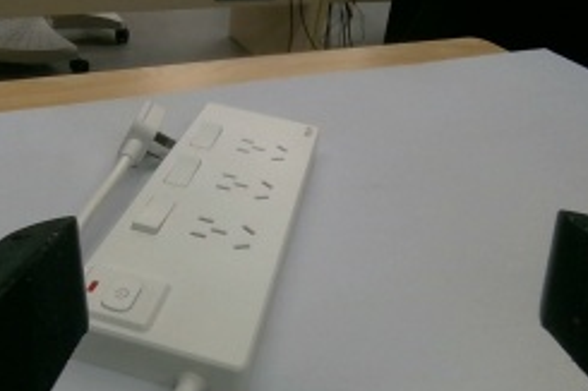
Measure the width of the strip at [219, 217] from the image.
8.6 cm
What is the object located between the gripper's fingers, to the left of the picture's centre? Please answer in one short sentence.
It is a white power strip.
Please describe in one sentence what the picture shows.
The picture shows a white power strip with several sockets and switches lying on a pale surface, with its plug beside it and two dark gripper fingers at the edges of the view.
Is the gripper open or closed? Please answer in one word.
Open
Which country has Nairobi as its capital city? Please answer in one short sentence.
Nairobi is the capital city of Kenya.
